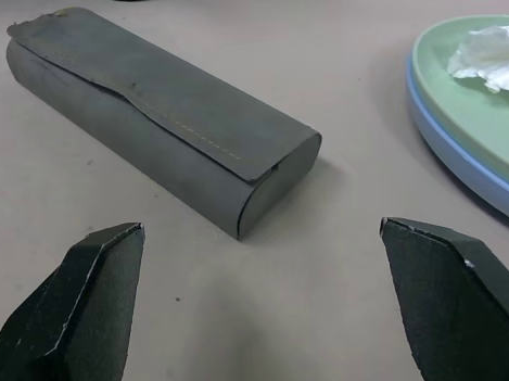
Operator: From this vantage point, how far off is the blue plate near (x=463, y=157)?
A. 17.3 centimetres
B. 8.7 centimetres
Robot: A
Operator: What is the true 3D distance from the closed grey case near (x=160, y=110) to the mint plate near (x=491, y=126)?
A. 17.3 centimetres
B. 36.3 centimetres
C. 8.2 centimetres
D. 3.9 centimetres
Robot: A
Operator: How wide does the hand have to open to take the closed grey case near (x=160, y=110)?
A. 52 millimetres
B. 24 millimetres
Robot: A
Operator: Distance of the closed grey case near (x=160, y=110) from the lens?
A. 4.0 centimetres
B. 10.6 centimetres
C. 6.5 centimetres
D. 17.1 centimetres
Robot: D
